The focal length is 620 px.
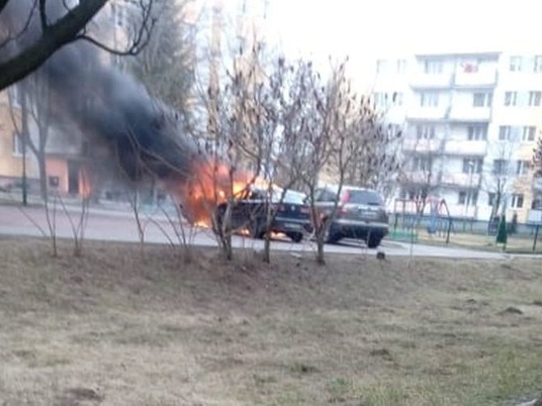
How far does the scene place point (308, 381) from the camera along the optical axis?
5.72m

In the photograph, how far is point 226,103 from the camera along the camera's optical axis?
11.3m

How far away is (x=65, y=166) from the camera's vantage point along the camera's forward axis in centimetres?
1736

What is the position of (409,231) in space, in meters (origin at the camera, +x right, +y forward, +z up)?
(5.57, 24.92, -1.16)

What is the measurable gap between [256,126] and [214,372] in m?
5.93

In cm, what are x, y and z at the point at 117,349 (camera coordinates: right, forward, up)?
(-161, 654, -155)

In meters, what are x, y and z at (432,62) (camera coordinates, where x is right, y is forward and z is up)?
(14.88, 56.93, 13.02)

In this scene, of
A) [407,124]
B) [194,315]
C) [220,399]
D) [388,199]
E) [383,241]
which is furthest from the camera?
[407,124]

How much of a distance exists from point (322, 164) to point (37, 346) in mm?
6882

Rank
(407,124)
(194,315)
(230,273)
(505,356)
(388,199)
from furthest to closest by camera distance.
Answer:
(407,124) → (388,199) → (230,273) → (194,315) → (505,356)

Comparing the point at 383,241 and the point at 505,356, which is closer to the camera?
the point at 505,356

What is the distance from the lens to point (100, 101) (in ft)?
43.6

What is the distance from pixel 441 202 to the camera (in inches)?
1315

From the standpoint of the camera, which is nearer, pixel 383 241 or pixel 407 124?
pixel 383 241

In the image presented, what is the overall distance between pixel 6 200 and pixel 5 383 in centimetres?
1866

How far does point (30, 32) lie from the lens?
23.3 feet

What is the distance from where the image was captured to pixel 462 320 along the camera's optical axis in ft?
30.4

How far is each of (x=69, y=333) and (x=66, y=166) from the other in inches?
426

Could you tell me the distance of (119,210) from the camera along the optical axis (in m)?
19.0

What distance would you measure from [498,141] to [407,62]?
12381 mm

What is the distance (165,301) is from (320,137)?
437 centimetres

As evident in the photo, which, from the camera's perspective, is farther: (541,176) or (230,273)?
(541,176)

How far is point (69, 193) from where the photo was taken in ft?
63.6
